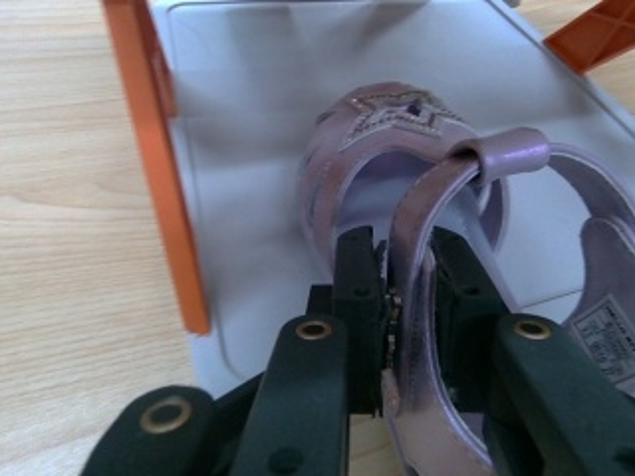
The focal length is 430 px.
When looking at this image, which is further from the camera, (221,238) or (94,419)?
(221,238)

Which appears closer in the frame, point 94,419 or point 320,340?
point 320,340

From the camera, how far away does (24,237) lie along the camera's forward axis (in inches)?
6.67

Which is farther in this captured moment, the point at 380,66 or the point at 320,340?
the point at 380,66

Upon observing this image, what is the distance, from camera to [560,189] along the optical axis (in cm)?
18.9

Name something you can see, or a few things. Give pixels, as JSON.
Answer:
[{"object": "lilac sandal", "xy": [429, 187]}]

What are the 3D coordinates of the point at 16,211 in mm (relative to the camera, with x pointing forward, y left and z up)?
(177, 116, 10)

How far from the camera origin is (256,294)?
5.84 inches

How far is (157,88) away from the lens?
0.394ft

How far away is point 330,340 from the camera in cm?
6.8

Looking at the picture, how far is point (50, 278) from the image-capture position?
0.523 ft

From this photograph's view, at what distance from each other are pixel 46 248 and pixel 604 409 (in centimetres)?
17.9

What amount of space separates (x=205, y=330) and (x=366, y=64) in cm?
17.7

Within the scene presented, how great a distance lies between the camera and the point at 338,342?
67 millimetres

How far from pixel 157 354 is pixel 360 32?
217 mm

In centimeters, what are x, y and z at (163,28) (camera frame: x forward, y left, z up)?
(24.7, 8.5, 11.7)

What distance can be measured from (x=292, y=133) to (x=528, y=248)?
115 mm

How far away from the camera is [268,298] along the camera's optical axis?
0.485 feet
